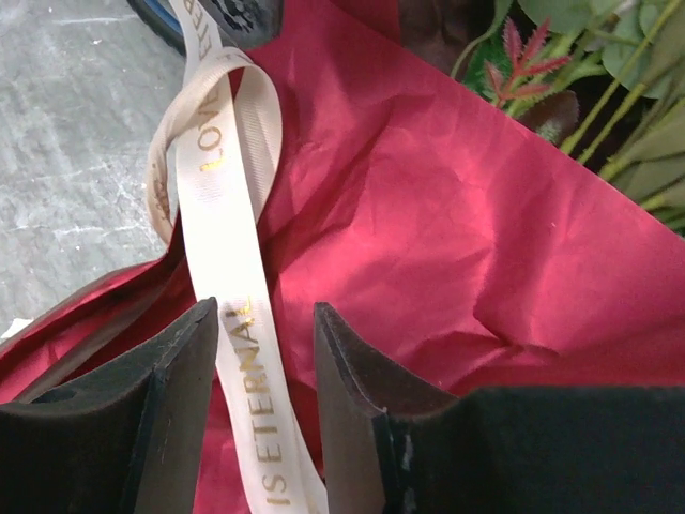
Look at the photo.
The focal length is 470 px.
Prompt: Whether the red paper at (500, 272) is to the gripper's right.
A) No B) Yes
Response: B) Yes

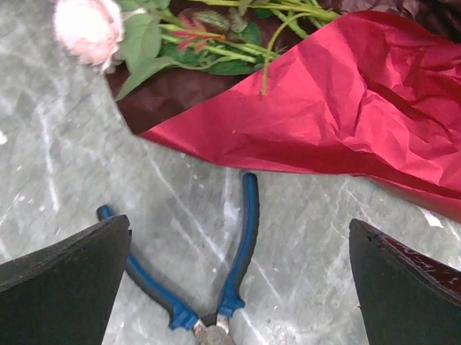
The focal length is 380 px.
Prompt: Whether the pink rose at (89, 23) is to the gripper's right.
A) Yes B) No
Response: B) No

